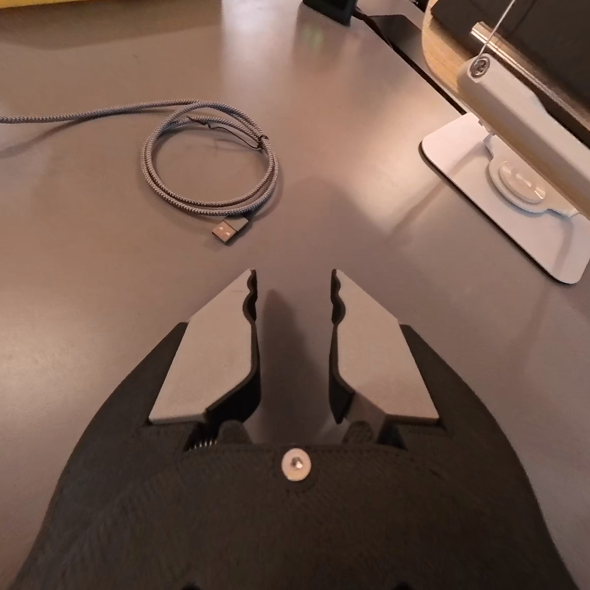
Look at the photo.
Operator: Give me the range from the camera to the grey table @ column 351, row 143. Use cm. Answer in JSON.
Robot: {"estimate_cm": 25.9}
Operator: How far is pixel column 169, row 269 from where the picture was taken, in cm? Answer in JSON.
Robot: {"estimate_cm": 16.3}
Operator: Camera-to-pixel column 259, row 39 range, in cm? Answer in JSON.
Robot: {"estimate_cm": 28.9}
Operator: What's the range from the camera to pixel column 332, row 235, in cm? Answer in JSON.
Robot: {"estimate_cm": 20.8}
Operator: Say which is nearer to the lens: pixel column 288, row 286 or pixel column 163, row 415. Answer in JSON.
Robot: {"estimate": "pixel column 163, row 415"}
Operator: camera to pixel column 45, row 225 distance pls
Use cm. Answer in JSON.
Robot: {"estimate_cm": 15.4}
